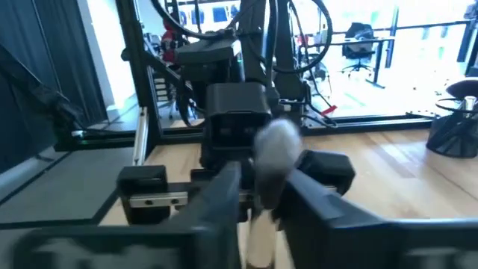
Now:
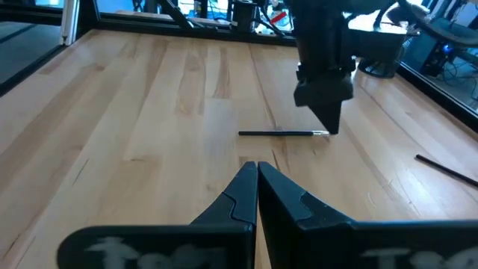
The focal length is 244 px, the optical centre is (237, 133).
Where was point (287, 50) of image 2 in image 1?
[344, 139]
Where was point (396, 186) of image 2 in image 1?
out of view
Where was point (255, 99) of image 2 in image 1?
hidden
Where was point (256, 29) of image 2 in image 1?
[306, 123]
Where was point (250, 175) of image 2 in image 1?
on the gripper
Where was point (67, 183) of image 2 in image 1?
out of view
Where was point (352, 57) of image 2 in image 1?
moved
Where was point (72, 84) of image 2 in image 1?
hidden
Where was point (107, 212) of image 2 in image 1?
out of view
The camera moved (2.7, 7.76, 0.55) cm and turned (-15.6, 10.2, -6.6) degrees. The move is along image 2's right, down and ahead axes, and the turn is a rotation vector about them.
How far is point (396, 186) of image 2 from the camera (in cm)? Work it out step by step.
In image 1: out of view, so can't triangulate
Depth ≈ 28.3 cm
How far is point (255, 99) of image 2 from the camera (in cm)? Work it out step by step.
In image 1: hidden, so can't triangulate
Depth ≈ 39.7 cm
